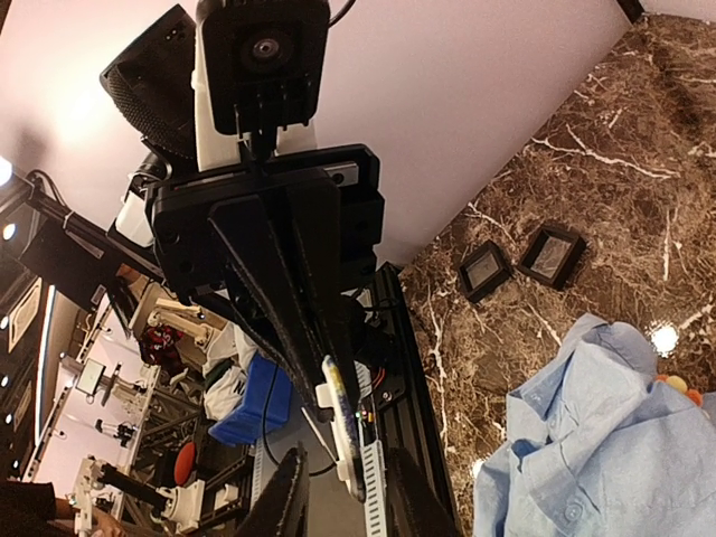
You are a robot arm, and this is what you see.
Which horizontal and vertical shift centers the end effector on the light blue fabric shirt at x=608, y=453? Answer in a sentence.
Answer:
To line the gripper up with the light blue fabric shirt at x=608, y=453, it should move 155mm right and 88mm down.
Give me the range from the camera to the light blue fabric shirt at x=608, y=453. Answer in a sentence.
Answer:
Looking through the camera, the light blue fabric shirt at x=608, y=453 is about 175mm away.
